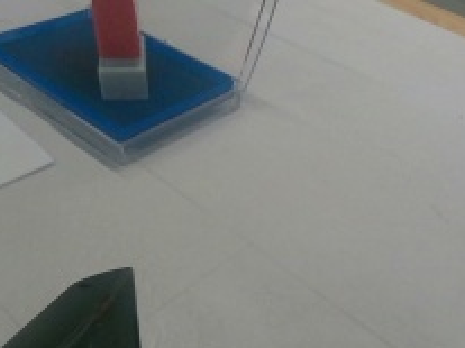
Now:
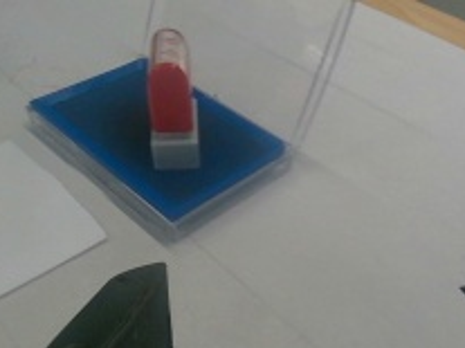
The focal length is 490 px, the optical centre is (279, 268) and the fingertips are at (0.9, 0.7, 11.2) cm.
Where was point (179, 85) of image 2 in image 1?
[126, 14]
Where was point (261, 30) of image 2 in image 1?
out of view
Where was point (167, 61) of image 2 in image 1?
out of view
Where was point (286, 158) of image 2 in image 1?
[235, 93]
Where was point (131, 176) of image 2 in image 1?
[78, 103]
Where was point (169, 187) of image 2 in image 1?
[117, 112]
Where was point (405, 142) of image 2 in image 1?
[352, 87]
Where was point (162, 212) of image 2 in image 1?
[110, 134]
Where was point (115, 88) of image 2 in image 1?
[63, 33]
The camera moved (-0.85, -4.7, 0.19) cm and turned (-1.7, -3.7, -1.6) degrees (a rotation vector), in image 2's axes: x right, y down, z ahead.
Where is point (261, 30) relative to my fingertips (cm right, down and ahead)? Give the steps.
In image 1: out of view, so can't triangulate
Depth by eye ≈ 29.0 cm
Right of the camera = (x - centre x) * depth / focal length = (261 - 279) * 29.0 / 490 = -1.1 cm
Down from the camera = (y - centre y) * depth / focal length = (30 - 268) * 29.0 / 490 = -14.1 cm
Offset = (right, down, depth) - fingertips = (-1.1, -14.1, 29.0) - (0.9, 0.7, 11.2) = (-2.0, -14.8, 17.8) cm
Would the fingertips close on that exact spot? no
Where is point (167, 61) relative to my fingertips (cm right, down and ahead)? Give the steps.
In image 1: out of view, so can't triangulate
Depth by eye ≈ 22.3 cm
Right of the camera = (x - centre x) * depth / focal length = (167 - 279) * 22.3 / 490 = -5.1 cm
Down from the camera = (y - centre y) * depth / focal length = (61 - 268) * 22.3 / 490 = -9.4 cm
Offset = (right, down, depth) - fingertips = (-5.1, -9.4, 22.3) - (0.9, 0.7, 11.2) = (-6.0, -10.1, 11.1) cm
Would the fingertips close on that exact spot? no
